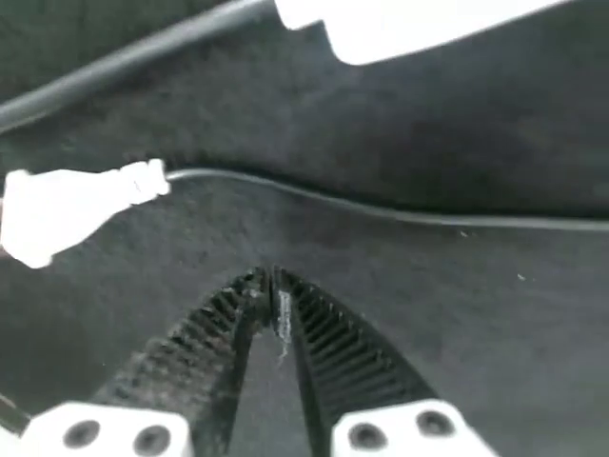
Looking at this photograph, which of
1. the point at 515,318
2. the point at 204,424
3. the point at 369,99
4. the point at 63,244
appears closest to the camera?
the point at 204,424

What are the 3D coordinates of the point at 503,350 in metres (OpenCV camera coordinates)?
(0.079, 0.050, 0.168)

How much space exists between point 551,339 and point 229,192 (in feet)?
0.44

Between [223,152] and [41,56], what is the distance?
0.04 metres

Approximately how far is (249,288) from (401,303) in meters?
0.06

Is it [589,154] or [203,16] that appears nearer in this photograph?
[203,16]

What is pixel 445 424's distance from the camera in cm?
7.8

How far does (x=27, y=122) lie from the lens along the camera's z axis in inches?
4.12

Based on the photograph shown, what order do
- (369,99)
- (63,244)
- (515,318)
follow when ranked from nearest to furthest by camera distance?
1. (369,99)
2. (63,244)
3. (515,318)

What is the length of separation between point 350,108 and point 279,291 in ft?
0.17

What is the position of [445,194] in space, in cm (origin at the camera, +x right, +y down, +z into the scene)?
(4.1, -0.8, 12.0)

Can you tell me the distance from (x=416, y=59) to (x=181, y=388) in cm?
8.5

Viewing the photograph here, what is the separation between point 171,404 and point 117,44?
0.07 metres

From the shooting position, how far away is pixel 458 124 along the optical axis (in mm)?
106

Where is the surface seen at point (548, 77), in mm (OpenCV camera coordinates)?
(56, -33, 98)

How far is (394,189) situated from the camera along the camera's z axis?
0.12 metres

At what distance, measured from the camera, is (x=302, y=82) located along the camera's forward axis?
0.10 m

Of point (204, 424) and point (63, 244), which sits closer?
point (204, 424)

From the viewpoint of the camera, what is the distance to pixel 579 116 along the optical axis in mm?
104

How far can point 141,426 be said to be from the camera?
74mm

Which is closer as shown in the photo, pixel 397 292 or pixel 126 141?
pixel 126 141

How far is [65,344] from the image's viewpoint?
6.40 inches

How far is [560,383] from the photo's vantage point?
18.4 centimetres
